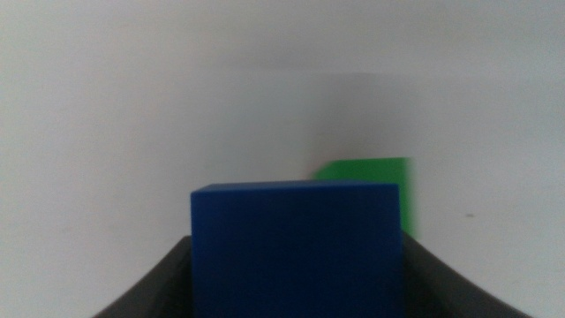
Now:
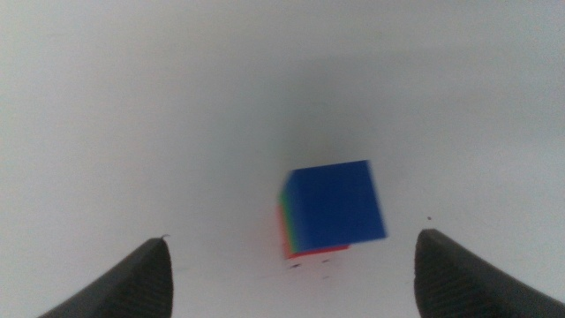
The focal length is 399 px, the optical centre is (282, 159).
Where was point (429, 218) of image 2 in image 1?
[473, 213]
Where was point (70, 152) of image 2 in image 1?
[67, 95]
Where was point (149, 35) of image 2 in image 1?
out of view
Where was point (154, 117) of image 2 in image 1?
[169, 65]
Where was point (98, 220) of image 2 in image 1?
[95, 179]
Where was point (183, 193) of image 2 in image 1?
[197, 158]
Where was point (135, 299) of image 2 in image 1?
on the gripper
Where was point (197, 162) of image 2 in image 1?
[216, 122]
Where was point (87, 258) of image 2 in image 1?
[80, 222]
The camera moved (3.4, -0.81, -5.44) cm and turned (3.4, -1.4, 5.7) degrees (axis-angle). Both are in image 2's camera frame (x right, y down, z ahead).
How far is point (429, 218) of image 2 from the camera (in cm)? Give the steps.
In image 1: (473, 213)
Lens distortion: small
Without the rotation = (473, 213) rotated by (-3.4, 1.4, -5.7) degrees = (493, 218)
Parallax in x = 493 - 429 = 64 px
Pixels from centre = 493 - 282 = 211 px
Depth = (focal length * move right - pixels from centre * move ahead) / parallax = (399 * 3.4 - 211 * (-5.44)) / 64 = (1356.6 - (-1147.84)) / 64 = 2504.44 / 64 = 39.1 cm
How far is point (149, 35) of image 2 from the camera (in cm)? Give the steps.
In image 1: out of view, so can't triangulate
Depth: about 41.0 cm
